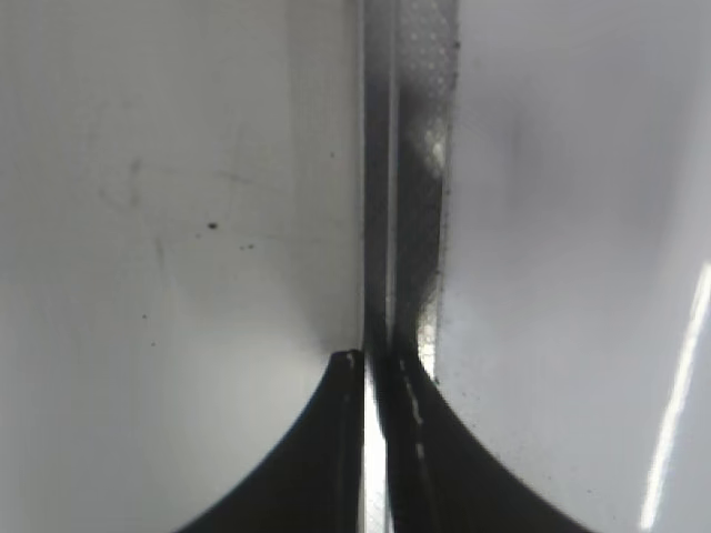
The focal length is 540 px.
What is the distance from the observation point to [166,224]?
0.118m

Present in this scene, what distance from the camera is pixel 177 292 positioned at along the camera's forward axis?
4.89 inches

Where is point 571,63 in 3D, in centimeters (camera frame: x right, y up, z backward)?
(4.2, 3.6, -10.7)

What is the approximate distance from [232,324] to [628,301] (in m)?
0.092

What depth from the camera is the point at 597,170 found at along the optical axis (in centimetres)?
11.5

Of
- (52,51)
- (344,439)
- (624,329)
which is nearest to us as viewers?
(344,439)

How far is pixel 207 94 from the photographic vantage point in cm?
10.9

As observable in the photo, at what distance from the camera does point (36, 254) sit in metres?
0.120

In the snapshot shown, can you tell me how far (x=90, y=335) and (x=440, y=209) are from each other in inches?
3.36

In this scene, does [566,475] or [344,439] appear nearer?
[344,439]

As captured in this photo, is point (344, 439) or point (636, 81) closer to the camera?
point (344, 439)

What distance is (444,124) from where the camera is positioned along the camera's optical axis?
0.362 feet

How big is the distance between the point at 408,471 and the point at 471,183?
6.0 centimetres

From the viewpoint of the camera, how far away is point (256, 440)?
0.139m

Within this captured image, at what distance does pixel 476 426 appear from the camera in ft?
0.453

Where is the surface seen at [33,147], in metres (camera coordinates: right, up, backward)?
(-0.065, 0.021, -0.112)

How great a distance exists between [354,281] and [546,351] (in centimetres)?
4.9

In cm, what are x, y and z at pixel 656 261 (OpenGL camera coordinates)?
(6.7, -0.3, -12.3)

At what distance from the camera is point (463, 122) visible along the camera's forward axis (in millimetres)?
110

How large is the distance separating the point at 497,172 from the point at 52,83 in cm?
9.0

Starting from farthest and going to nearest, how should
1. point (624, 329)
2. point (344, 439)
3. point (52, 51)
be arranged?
point (624, 329)
point (52, 51)
point (344, 439)

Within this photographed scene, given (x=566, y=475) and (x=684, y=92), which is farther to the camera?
(x=566, y=475)

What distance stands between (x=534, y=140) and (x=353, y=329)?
58 millimetres
